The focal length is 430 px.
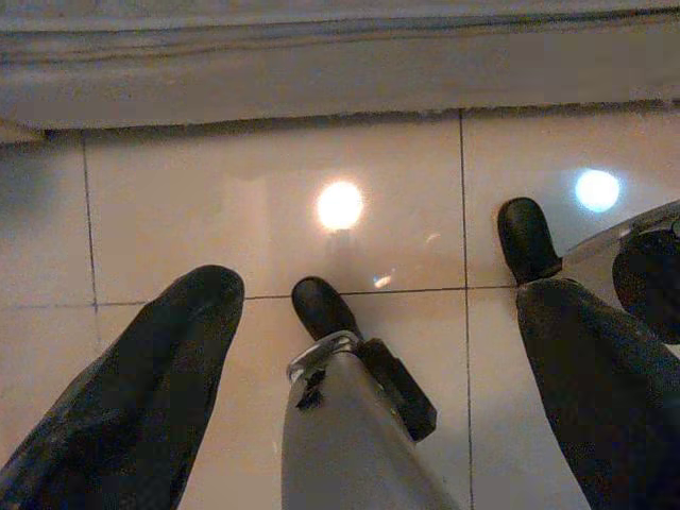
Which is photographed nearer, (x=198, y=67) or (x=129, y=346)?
(x=129, y=346)

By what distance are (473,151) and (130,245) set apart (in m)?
0.514

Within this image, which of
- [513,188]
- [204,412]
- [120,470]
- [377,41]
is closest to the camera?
[120,470]

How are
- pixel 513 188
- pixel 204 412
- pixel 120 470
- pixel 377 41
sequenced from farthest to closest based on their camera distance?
1. pixel 513 188
2. pixel 377 41
3. pixel 204 412
4. pixel 120 470

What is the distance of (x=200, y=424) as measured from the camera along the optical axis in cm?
8.4

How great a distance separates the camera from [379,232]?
63.0 cm

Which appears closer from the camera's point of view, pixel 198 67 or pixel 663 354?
pixel 663 354

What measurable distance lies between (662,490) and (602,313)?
0.029m

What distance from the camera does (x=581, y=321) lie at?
80 mm

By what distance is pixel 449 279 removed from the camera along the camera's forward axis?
640mm

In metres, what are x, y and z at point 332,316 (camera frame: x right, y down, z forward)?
(-0.014, 0.086, 0.624)

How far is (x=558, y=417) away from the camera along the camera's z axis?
87 mm

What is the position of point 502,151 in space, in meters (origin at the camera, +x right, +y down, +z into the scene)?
(0.230, -0.150, 0.620)

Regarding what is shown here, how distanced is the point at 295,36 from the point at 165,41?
0.106m

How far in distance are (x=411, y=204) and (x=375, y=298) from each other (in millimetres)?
147

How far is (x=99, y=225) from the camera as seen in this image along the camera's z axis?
0.629 m

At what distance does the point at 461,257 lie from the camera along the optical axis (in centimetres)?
63.5

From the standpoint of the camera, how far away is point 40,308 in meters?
0.638

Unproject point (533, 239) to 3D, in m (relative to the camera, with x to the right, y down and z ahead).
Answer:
(0.272, -0.023, 0.614)

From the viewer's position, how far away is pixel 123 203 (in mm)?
626

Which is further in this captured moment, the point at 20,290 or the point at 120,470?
the point at 20,290

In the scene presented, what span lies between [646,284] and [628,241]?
0.141ft
